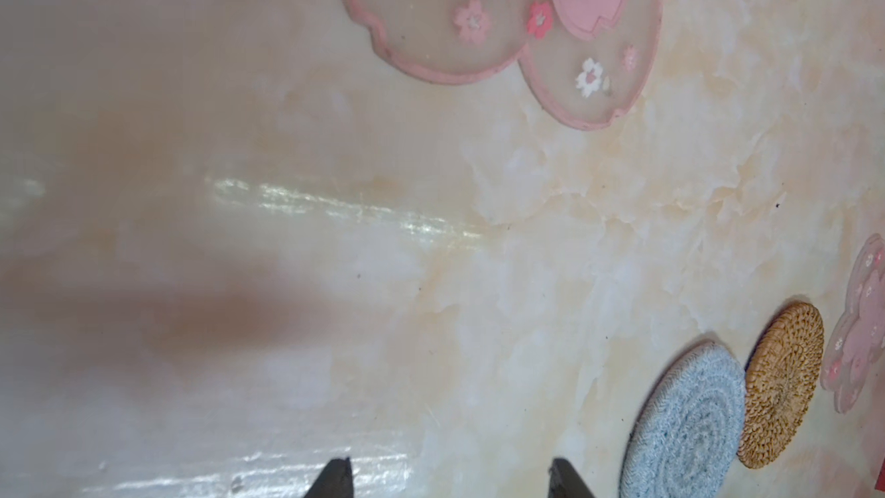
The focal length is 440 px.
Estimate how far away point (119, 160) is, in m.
0.09
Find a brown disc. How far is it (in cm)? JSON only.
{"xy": [783, 367], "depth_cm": 28.8}
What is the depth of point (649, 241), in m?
0.19
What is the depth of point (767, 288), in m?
0.26
